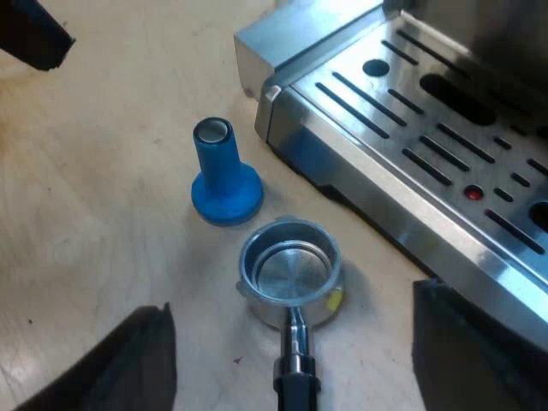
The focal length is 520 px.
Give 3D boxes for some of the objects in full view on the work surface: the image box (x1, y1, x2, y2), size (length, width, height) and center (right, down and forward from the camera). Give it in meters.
blue coffee tamper: [191, 117, 263, 225], [0.048, 0.036, 0.070], [-0.033, -0.018, 0.344] m

